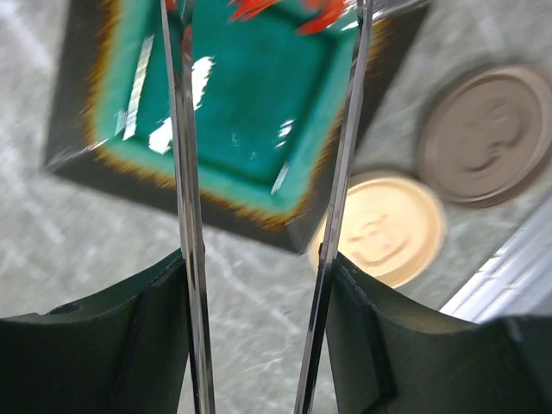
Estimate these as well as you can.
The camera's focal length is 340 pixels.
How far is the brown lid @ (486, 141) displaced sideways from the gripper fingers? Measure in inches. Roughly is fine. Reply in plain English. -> The lateral move that lines the hand up with the brown lid @ (486, 141) is 7 inches right.
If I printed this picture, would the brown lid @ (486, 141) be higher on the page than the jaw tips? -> Yes.
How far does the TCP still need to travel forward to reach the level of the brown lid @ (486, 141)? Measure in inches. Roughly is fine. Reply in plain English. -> The approach depth from the fingertips to the brown lid @ (486, 141) is about 5 inches.
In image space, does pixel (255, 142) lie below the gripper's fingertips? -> No.
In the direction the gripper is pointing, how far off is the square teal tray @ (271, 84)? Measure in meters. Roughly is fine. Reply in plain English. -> Along the tool axis, the square teal tray @ (271, 84) sits beyond the tool tip by 0.14 meters.
